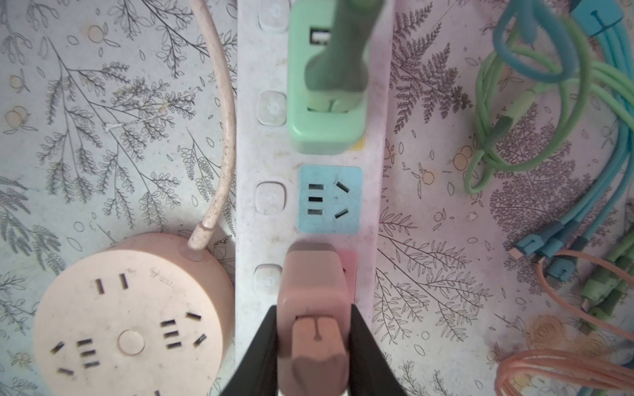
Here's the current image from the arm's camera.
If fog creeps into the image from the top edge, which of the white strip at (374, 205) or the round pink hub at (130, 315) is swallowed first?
the white strip
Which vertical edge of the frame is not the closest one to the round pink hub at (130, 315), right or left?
right
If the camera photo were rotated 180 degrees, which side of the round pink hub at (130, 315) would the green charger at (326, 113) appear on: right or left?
left
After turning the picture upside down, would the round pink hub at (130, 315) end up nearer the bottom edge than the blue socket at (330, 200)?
no
